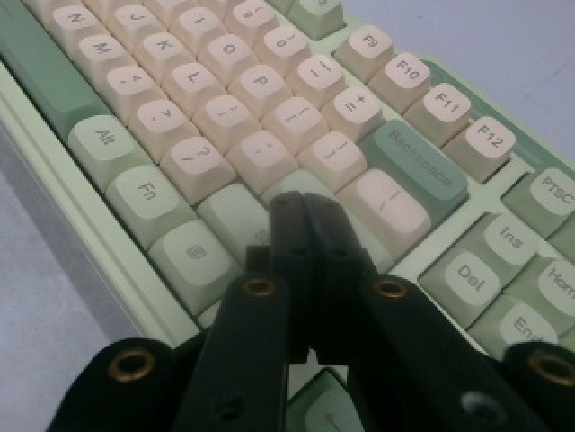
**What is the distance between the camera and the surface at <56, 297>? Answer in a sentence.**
Along the camera's viewing axis, the surface at <56, 297> is 11.6 centimetres out.

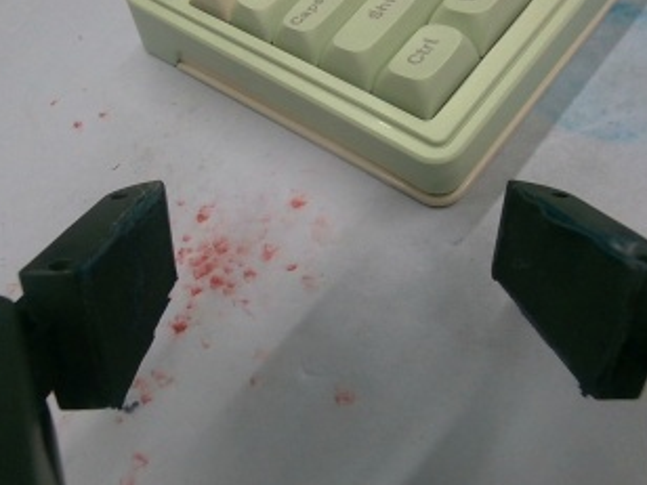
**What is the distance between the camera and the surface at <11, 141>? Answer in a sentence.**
Along the camera's viewing axis, the surface at <11, 141> is 19.1 centimetres out.

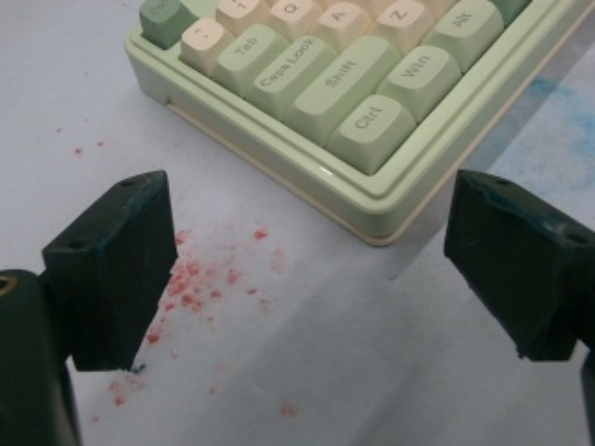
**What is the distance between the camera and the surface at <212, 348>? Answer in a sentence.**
Along the camera's viewing axis, the surface at <212, 348> is 12.8 centimetres out.

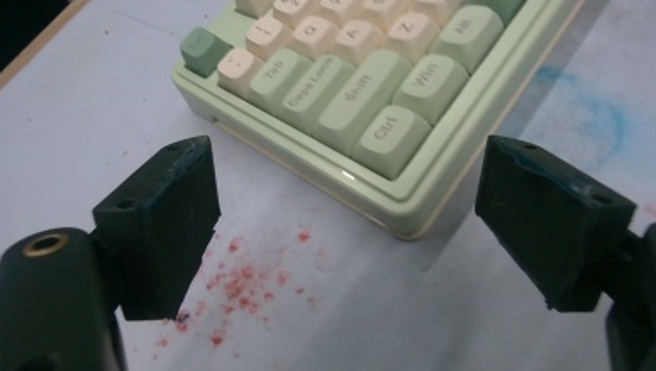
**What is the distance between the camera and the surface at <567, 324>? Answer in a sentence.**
Along the camera's viewing axis, the surface at <567, 324> is 10.2 centimetres out.

